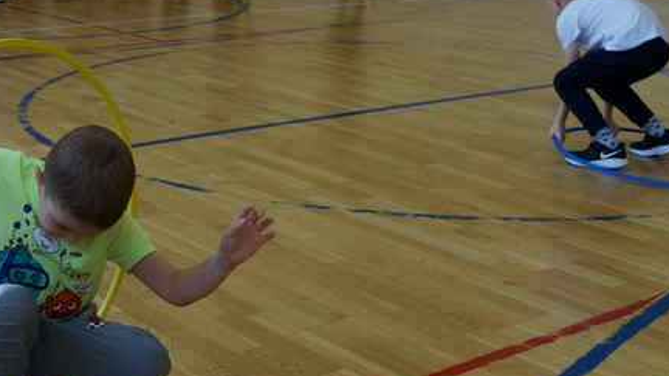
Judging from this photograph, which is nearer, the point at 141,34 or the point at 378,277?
the point at 378,277

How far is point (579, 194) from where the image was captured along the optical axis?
4792 millimetres

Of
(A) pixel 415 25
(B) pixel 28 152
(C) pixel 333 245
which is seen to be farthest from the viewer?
(A) pixel 415 25

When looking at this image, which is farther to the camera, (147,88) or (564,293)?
(147,88)

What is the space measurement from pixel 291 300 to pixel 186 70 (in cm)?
388

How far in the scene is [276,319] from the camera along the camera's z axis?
3364 millimetres

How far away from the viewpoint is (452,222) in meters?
4.34

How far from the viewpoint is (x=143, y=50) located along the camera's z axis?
7.83 meters

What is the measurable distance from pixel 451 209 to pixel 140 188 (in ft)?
3.95

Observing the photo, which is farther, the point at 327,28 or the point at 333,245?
the point at 327,28

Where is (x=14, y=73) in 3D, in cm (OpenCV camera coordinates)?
(-193, -69, 704)

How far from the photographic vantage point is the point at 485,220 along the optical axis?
437cm

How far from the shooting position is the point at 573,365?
3.12 metres

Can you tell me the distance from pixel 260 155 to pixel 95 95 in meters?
1.61

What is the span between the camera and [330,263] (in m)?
3.84

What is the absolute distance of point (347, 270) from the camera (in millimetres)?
3788

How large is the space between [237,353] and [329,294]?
1.72 ft

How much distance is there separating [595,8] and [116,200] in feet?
11.8

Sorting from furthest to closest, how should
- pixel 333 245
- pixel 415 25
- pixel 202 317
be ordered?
pixel 415 25
pixel 333 245
pixel 202 317

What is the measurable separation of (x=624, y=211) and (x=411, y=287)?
1269mm

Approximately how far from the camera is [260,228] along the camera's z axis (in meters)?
2.38

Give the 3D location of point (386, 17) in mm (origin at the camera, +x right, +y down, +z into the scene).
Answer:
(422, -1401, 9862)

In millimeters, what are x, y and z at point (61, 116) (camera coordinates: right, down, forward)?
(-1351, -351, 5780)
